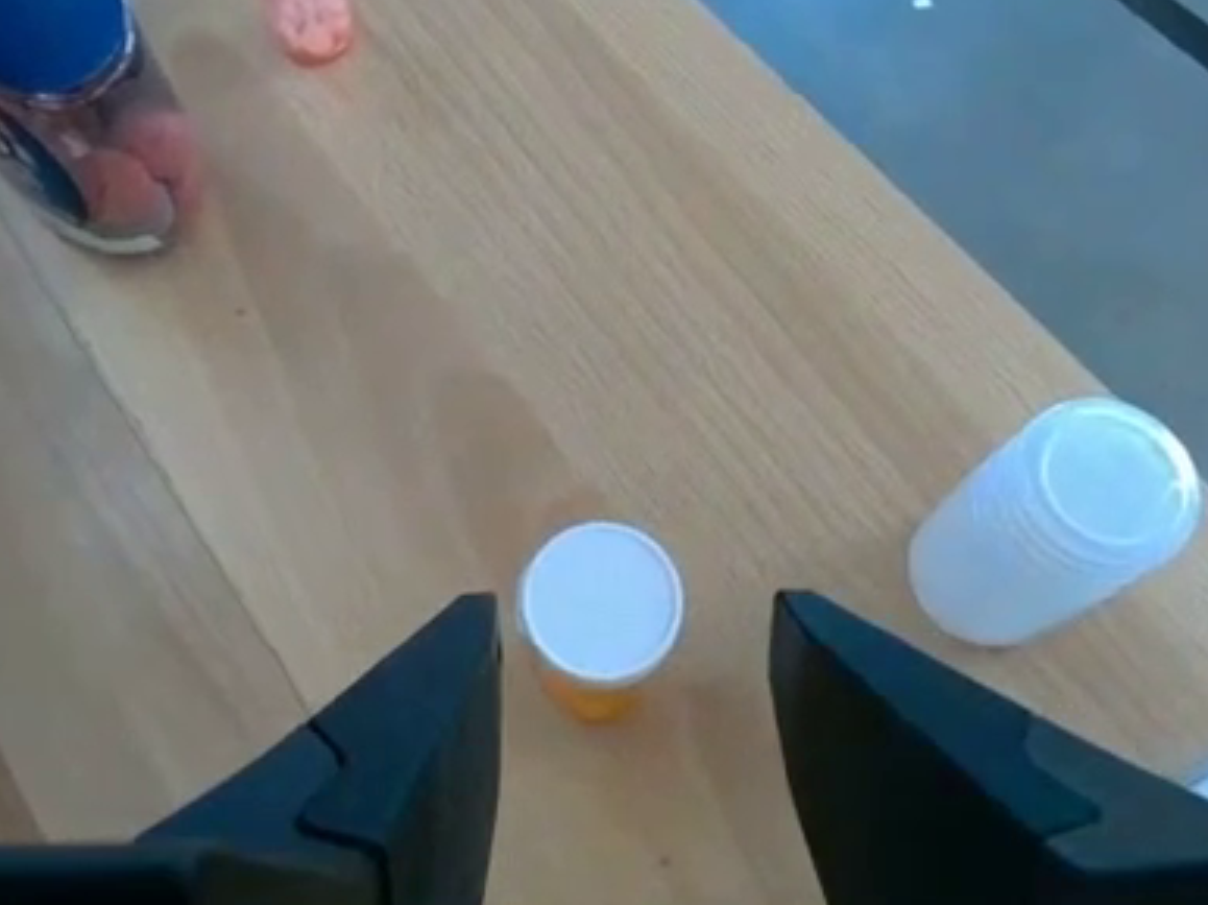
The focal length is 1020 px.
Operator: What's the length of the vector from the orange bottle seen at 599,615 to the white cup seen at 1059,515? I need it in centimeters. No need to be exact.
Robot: 8 centimeters.
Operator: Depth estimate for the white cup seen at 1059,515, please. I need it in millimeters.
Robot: 172 millimeters.
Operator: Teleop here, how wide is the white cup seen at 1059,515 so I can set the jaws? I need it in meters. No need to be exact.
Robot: 0.03 meters.
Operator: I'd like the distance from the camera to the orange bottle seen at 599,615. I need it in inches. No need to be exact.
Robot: 6 inches.
